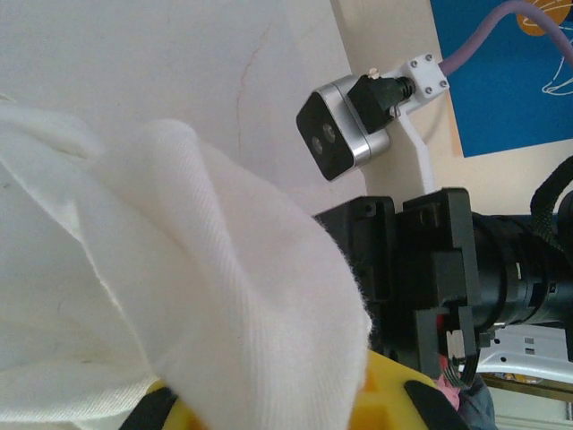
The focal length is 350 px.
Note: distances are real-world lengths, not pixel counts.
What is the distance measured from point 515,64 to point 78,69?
22.22 inches

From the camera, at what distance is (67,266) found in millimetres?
222

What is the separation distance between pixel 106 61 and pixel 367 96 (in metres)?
0.209

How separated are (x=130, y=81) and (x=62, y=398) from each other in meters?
0.219

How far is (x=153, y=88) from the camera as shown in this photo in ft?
0.947

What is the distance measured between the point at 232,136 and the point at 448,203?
0.267 m

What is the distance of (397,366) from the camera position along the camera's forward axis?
0.069 meters

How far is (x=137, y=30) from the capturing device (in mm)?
282

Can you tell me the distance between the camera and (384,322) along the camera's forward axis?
139mm

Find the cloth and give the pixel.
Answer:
(206, 295)

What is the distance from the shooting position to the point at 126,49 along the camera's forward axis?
0.273 m

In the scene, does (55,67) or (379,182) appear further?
(55,67)

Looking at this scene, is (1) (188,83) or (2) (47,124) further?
(1) (188,83)

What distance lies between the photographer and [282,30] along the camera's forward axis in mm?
436

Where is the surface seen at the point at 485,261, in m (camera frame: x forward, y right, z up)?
(0.152, 0.086, -0.020)

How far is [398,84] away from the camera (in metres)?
0.162

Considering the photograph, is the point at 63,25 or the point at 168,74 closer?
the point at 63,25

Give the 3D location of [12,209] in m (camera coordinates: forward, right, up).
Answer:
(0.206, -0.163, 0.003)
